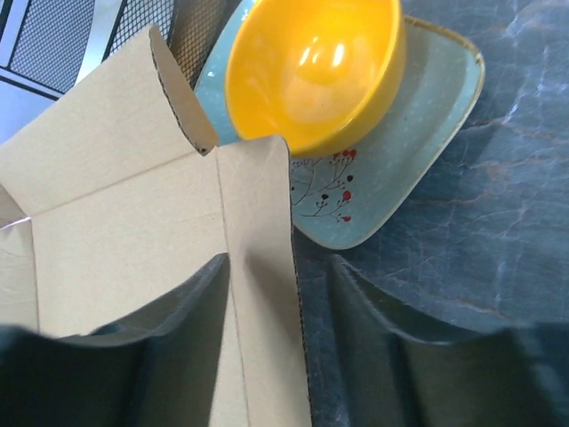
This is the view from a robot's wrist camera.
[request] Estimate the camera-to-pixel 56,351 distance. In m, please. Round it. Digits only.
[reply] 0.04
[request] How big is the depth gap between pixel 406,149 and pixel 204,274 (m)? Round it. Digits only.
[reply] 0.08
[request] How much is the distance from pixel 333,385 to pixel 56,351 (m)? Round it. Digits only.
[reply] 0.20
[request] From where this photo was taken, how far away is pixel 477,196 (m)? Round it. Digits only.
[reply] 0.18
